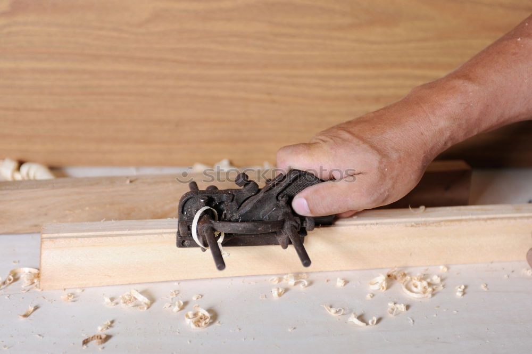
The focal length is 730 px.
distance from camera to the curled wood shaving at x=417, y=287? Give it in mm. Tell me briefly. 629 millimetres, roughly.
How long would the curled wood shaving at x=417, y=287 be if I held it up to a ruler? Give it in mm. Tell me briefly. 28 millimetres.
What's the depth of the hand plane in this frame? Give it in mm. Answer in a sentence. The hand plane sits about 606 millimetres away.
